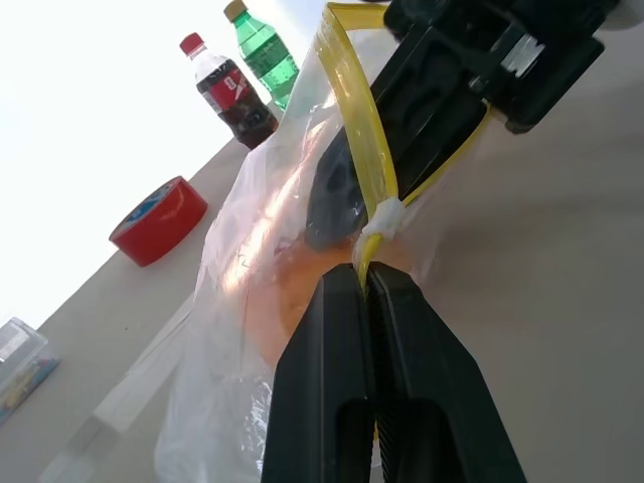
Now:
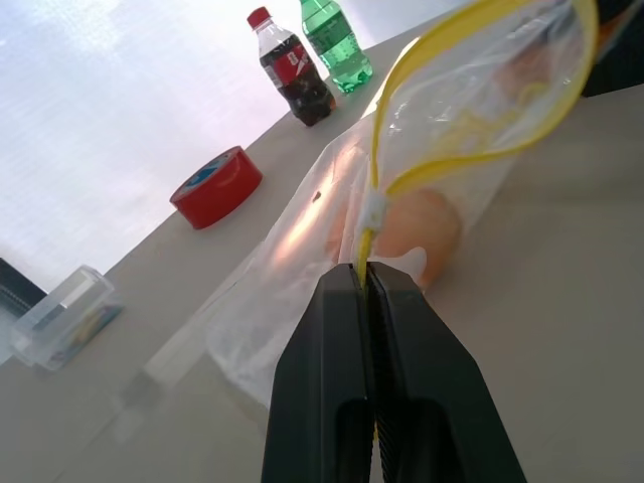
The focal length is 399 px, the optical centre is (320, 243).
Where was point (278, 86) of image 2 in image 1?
[217, 111]
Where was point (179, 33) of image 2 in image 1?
[113, 63]
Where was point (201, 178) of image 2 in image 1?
[143, 211]
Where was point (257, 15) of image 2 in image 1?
[189, 41]
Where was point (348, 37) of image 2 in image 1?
[286, 59]
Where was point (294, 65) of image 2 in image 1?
[232, 90]
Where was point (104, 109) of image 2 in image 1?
[34, 145]
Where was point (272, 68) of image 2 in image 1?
[209, 94]
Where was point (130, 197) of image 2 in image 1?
[70, 237]
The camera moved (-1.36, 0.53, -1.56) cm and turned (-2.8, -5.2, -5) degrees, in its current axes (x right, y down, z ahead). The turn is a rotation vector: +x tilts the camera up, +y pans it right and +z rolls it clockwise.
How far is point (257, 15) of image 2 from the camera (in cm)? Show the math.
Same point in image 1: (189, 41)
Lens distortion: small
Corrected for the turn = (189, 41) rotated by (2.8, 5.2, 5) degrees = (244, 12)
Parallax in x = 244 − 257 = -13 px
Pixels from centre = 244 − 320 = -76 px
Depth = (focal length × move right − pixels from centre × move ahead) ÷ parallax = (399 × (-1.36) − (-76) × (-1.56)) ÷ (-13) = (-542.64 − 118.56) ÷ (-13) = -661.2 ÷ (-13) = 50.9 cm
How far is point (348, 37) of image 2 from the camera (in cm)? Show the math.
Same point in image 1: (286, 59)
Lens distortion: small
Corrected for the turn = (286, 59) rotated by (2.8, 5.2, 5) degrees = (339, 34)
Parallax in x = 339 − 348 = -9 px, too small to triangulate
Depth ≈ 56.1 cm
